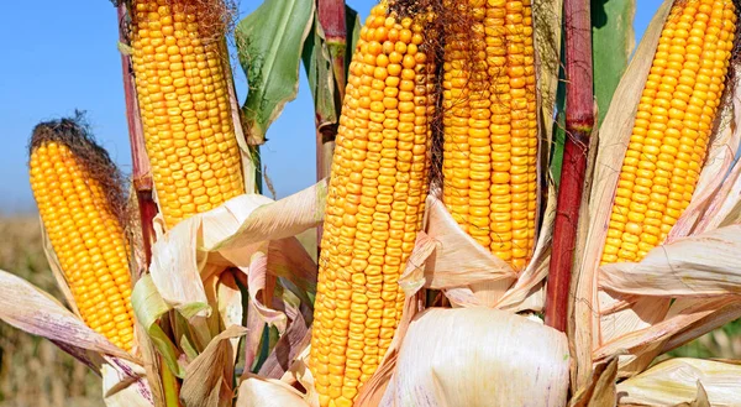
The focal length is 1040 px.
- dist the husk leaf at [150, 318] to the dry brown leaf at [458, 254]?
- 18.4 centimetres
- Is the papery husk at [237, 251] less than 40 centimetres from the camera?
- no
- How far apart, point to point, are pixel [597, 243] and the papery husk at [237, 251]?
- 21.6 centimetres
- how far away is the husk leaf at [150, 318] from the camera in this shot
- 60.7 centimetres
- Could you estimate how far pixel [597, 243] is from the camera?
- 60.9 centimetres
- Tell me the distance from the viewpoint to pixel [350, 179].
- 57.5 centimetres
